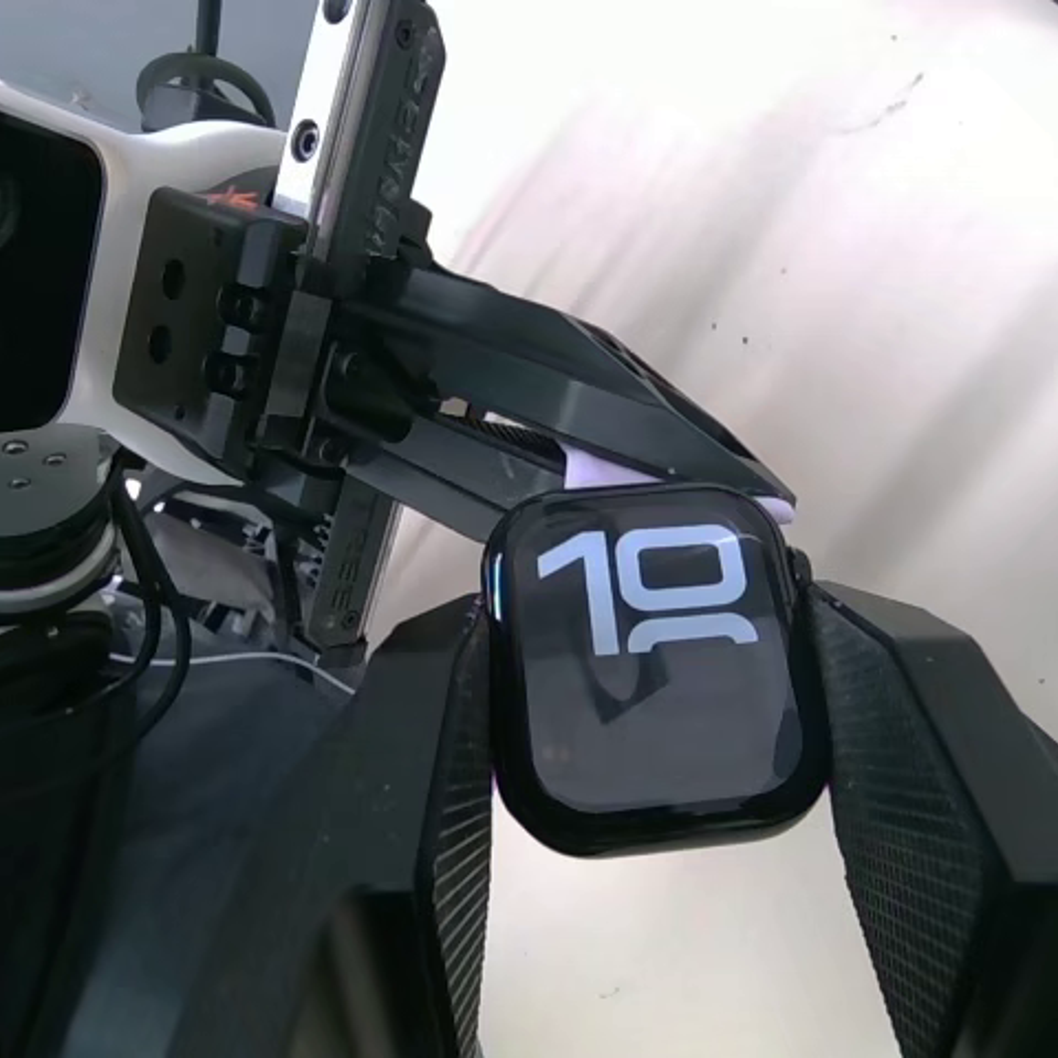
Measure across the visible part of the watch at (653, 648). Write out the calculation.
Actual span ≈ 4.0 cm
Edge pixels: (643, 488), (667, 848)
Span in the image = √((667 - 643)² + (848 - 488)²) = 361 px
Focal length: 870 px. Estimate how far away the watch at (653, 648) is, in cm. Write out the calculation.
Depth = focal length × actual span / span in the image = 870 × 4.0 / 361 = 9.6 cm
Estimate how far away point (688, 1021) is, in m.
0.168
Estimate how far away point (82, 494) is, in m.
0.252
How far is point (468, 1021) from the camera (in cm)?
6.9
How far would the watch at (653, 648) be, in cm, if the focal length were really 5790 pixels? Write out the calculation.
Depth = focal length × actual span / span in the image = 5790 × 4.0 / 361 = 64.2 cm
